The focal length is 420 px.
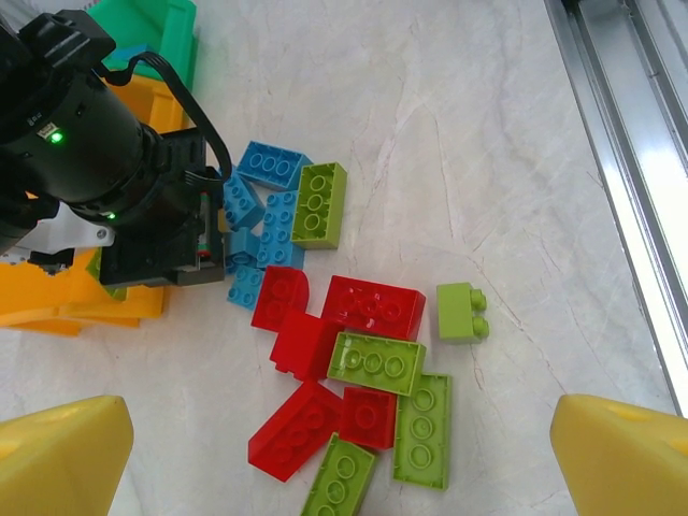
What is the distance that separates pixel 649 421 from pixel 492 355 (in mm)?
185

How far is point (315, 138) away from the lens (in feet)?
1.21

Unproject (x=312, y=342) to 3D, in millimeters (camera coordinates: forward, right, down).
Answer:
(277, -17, 54)

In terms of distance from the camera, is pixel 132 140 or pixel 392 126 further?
pixel 392 126

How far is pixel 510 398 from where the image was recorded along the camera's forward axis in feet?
0.80

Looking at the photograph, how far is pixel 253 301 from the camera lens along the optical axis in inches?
12.68

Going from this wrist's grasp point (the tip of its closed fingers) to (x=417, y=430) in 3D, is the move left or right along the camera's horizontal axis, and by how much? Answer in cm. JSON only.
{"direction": "right", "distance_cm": 4.7}

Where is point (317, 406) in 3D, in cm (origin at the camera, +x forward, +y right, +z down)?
(26.9, -1.3, 9.4)

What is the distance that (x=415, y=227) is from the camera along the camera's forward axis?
0.991 feet

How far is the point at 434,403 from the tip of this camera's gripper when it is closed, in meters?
0.18

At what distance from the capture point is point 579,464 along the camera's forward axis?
8.4 cm

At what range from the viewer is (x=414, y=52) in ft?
1.15

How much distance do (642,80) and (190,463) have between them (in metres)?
0.42

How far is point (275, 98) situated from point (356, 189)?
0.478ft

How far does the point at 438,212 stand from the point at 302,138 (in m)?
0.15

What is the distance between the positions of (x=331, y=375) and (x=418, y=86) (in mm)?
233

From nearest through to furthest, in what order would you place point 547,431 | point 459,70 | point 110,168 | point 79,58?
point 79,58 → point 110,168 → point 547,431 → point 459,70

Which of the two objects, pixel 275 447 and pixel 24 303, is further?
pixel 24 303

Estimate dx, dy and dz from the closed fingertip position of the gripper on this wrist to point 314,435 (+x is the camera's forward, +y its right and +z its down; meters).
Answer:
(0.179, -0.016, 0.079)

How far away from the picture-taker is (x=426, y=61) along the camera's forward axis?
1.117ft

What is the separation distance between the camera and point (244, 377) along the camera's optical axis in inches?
13.02

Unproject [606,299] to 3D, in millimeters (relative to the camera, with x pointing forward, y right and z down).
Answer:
(236, 152, 23)

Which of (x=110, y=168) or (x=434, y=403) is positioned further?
(x=434, y=403)

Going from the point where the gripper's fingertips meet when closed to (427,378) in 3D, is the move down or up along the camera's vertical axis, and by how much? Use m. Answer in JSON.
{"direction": "down", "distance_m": 0.038}

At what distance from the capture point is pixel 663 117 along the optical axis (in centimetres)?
25.1

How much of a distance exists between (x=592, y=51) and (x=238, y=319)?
32.6 cm

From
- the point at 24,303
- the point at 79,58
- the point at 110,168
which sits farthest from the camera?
the point at 24,303
